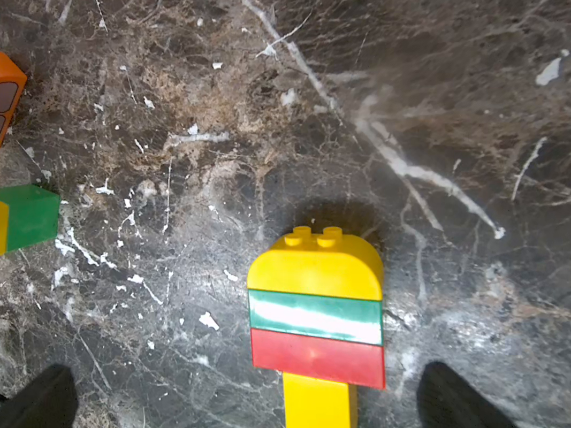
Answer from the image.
How much left-right adjustment before the fingers are lined up with the green square brick located at column 32, row 203? No need to be exact.
152 millimetres left.
The marble sits on which side of the fingers, left or right?
Right.
In the wrist camera's image, what's the vertical gap between the marble and the gripper's pointing direction? No need to be exact.
60 millimetres up.
Tell me the along-axis distance from the gripper's tips to the marble. No need to be exact.
Approx. 108 millimetres.
